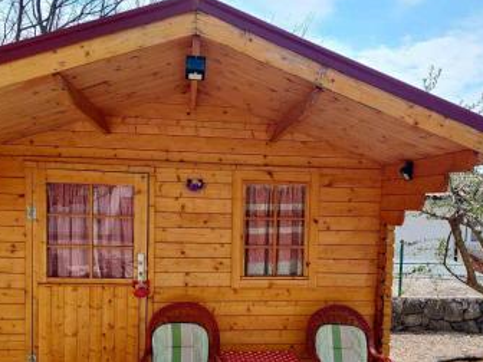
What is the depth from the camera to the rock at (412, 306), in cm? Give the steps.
Opposite edges: (402, 306), (424, 306)
Real size parallel to the image plane ≈ 38.0 cm
Apparent size = 424 - 402 = 22 px
Focal length ≈ 490 px
Distance = focal length · real size / apparent size = 490 · 38.0 / 22 = 846.4 cm
